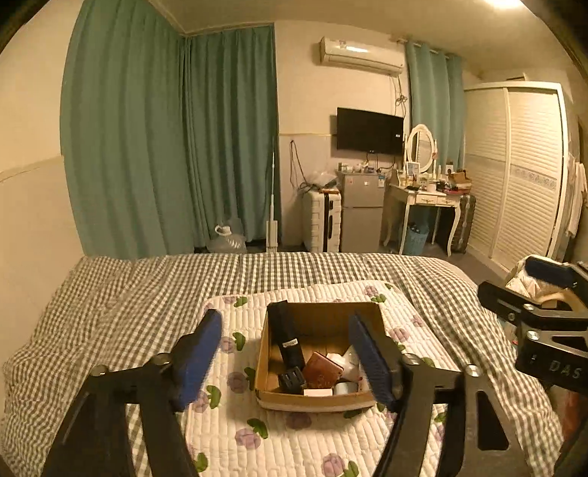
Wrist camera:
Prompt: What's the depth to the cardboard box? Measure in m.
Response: 0.28 m

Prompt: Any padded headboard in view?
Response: no

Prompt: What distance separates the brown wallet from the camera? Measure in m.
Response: 0.37 m

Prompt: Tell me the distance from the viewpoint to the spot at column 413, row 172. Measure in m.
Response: 2.12 m

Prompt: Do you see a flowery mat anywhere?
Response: yes

